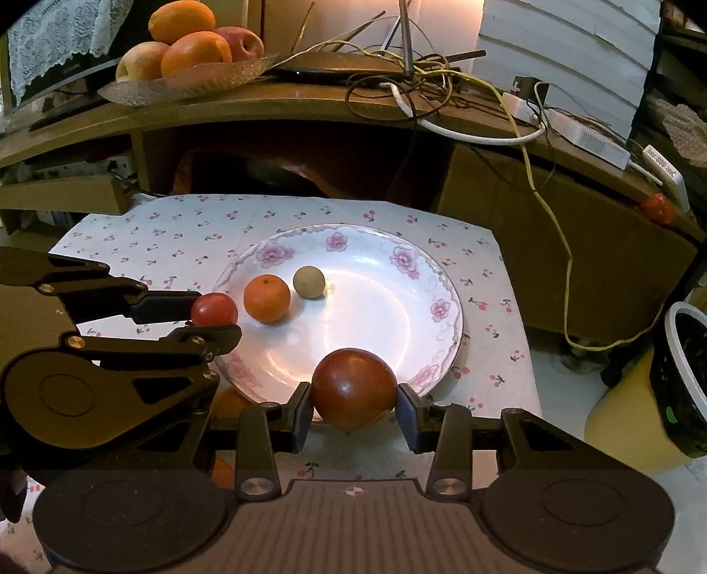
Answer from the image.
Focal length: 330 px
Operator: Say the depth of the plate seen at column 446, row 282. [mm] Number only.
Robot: 246
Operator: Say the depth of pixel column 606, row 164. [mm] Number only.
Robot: 333
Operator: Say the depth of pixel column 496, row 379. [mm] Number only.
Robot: 230
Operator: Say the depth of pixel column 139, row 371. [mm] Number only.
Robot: 95
